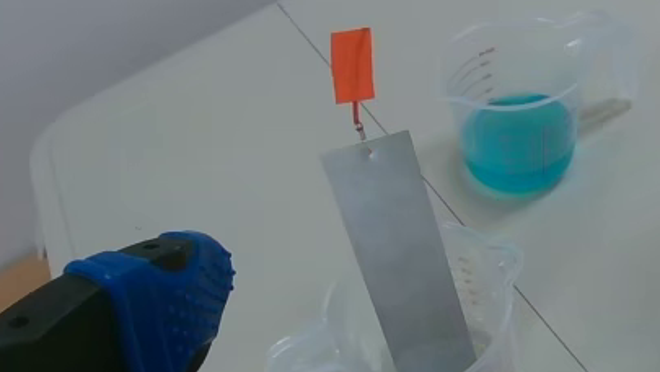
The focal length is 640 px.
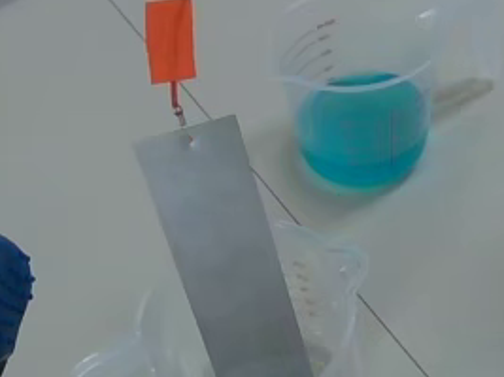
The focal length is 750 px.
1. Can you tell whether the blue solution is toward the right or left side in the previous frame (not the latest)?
right
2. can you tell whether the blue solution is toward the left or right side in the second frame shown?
right
